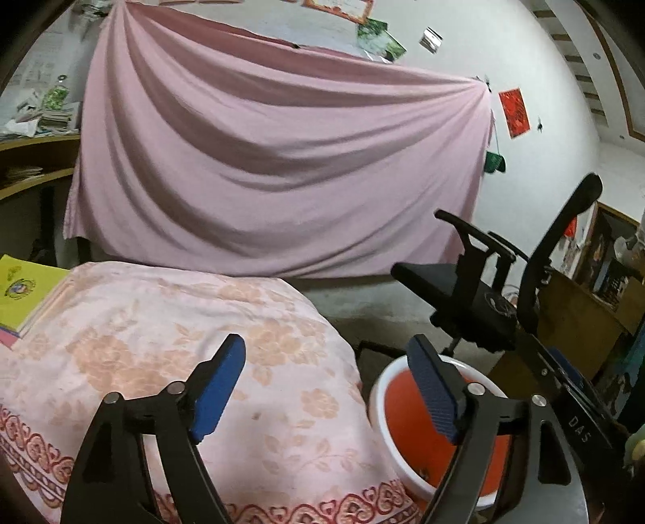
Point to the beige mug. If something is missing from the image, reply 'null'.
null
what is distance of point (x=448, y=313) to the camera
56.0 centimeters
